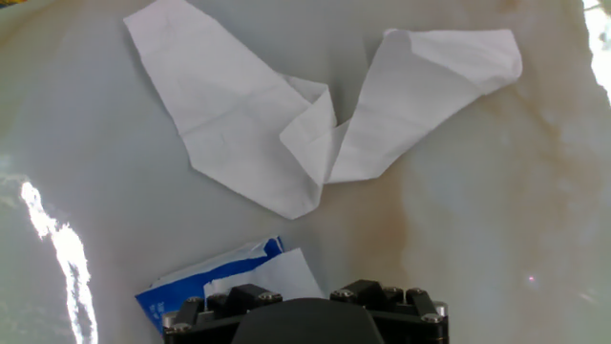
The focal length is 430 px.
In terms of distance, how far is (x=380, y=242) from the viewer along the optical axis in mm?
310

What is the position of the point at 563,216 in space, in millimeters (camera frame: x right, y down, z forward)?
(178, 27, 303)

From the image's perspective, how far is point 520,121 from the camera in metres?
0.308

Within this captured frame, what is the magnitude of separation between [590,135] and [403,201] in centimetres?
13.8

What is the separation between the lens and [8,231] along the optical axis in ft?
1.077

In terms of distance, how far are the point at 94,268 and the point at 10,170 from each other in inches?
3.97

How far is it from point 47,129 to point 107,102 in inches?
2.00

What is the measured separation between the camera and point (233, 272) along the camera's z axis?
0.895 feet

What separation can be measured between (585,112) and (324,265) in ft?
0.704

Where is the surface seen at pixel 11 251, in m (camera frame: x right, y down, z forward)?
(-0.226, 0.056, 0.327)

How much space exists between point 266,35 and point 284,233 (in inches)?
5.78

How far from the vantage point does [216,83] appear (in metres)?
0.312

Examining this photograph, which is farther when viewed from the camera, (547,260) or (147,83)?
(147,83)

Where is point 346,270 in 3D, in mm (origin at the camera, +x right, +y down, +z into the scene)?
(27, 67, 311)

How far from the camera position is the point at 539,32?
1.014 ft

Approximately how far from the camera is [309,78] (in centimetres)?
31.8

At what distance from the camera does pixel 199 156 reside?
1.047 feet

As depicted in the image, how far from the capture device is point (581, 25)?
307 mm

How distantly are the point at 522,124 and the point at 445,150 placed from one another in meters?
0.057
